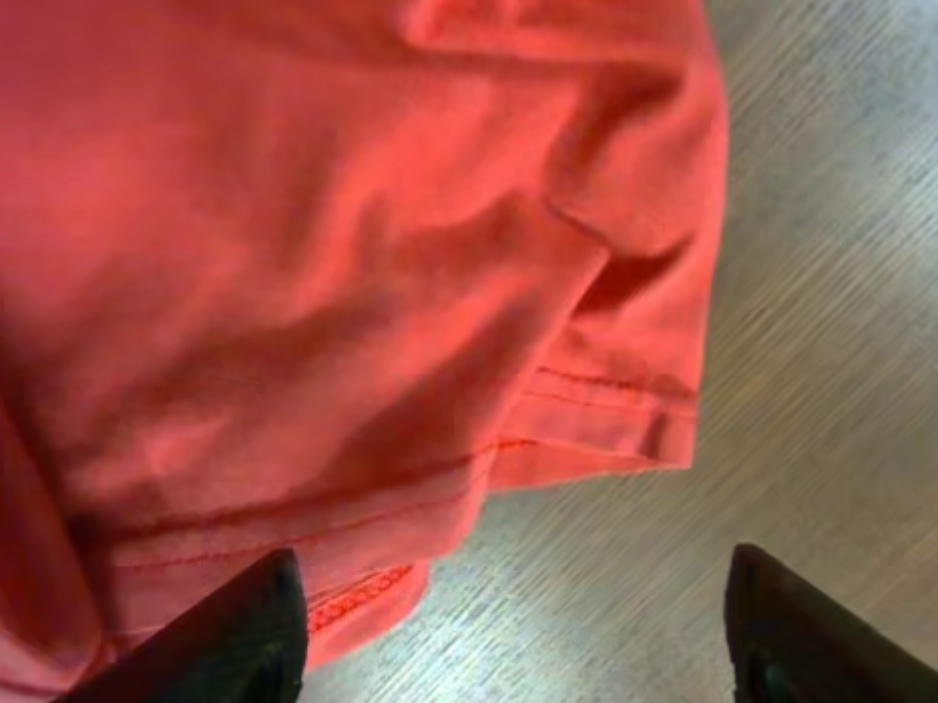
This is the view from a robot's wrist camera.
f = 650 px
The red garment near (298, 225): how far in front of the fingers, along the direction the hand points? A rough figure will do.
7 centimetres
Does aligning the hand with the red garment near (298, 225) involve moving right? Reply YES or NO.
NO
Where is the red garment near (298, 225) vertically relative to where my hand is pointing, in the wrist camera image? A rough figure will do.
up: 4 centimetres
